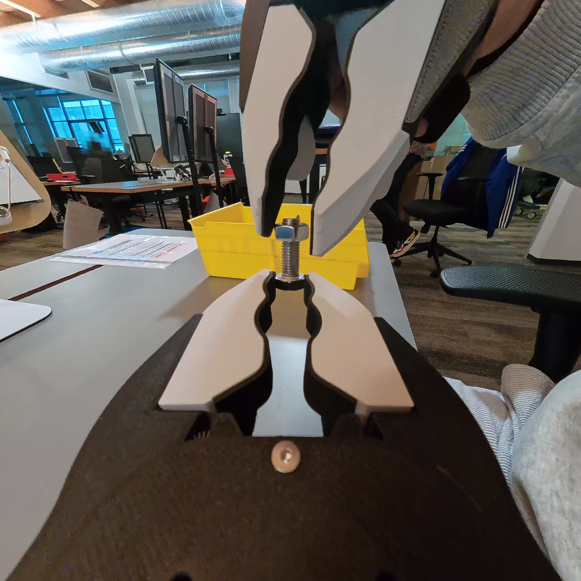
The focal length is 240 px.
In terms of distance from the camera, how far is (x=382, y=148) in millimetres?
87

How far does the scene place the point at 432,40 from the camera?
0.077 meters

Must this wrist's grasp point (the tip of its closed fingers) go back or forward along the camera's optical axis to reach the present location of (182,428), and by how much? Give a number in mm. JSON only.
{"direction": "back", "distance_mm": 85}

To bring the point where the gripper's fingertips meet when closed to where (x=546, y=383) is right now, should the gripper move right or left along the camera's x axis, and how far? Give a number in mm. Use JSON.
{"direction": "right", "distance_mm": 293}

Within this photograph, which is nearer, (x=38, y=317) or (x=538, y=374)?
(x=538, y=374)

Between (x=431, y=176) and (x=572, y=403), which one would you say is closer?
(x=572, y=403)

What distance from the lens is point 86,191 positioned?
2.016 metres

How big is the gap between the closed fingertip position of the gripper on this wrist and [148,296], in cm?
33.3

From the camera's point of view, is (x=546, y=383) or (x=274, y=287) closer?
(x=274, y=287)

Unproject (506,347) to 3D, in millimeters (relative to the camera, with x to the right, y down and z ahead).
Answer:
(1193, 317, 1348)

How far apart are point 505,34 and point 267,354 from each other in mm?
205

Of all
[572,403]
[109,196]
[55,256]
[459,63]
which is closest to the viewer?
[459,63]

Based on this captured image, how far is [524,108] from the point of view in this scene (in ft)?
0.529

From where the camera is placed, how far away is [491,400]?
0.293m

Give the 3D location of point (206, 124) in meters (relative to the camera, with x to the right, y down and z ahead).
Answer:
(-0.446, -0.882, 1.296)

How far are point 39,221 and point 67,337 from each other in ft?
0.527

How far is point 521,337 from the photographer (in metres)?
1.426

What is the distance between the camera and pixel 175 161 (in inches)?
40.62

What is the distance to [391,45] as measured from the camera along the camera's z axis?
8.2 centimetres

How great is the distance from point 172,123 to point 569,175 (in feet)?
3.883

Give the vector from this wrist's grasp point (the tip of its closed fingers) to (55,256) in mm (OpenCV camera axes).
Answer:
(-541, -70, 419)

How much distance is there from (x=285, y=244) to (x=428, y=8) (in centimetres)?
9.3

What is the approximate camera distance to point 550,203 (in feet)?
7.106

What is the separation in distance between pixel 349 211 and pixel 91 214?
2.947 metres

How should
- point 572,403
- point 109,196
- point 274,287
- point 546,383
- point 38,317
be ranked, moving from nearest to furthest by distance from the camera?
1. point 274,287
2. point 572,403
3. point 546,383
4. point 38,317
5. point 109,196

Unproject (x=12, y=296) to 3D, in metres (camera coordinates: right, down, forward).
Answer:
(-0.447, 0.009, 0.392)

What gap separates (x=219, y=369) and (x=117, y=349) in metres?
0.274
